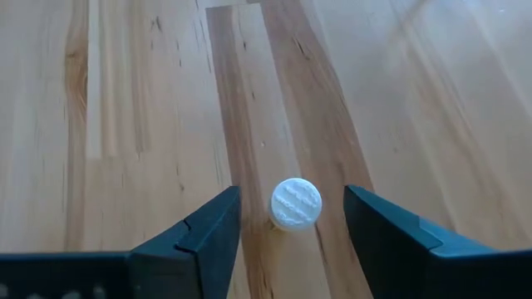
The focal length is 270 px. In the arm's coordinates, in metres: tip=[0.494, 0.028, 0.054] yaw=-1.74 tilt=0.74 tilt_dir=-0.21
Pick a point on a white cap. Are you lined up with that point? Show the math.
White cap: at (296, 198)
Where the gripper would land if lowered vertically: (298, 195)
Offset right in the image ≈ -0.002 m
Offset up in the image ≈ -0.003 m
Image right, in the arm's axes = (cos(yaw), sin(yaw)) = (cos(-1.74), sin(-1.74)) = (-0.168, -0.986)
Image up, in the arm's axes = (-sin(yaw), cos(yaw)) = (0.986, -0.168)
Move = offset right × image right + offset up × image up = -0.002 × (-0.168, -0.986) + (-0.003) × (0.986, -0.168) = (-0.003, 0.002) m
Target = tip + move = (0.494, 0.028) + (-0.003, 0.002) = (0.491, 0.030) m
Length of the move = √((-0.003)² + 0.002²) = 0.004 m
Lined up (within 0.02 m)? 0.004 < 0.02, so yes
